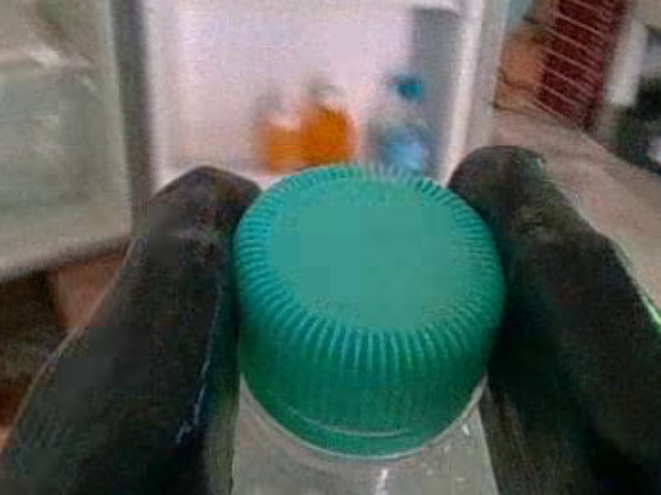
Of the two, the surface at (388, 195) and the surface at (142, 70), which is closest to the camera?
the surface at (388, 195)
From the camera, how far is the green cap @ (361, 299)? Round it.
8 centimeters
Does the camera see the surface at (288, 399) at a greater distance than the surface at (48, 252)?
no
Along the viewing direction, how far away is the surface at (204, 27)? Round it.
84 centimeters
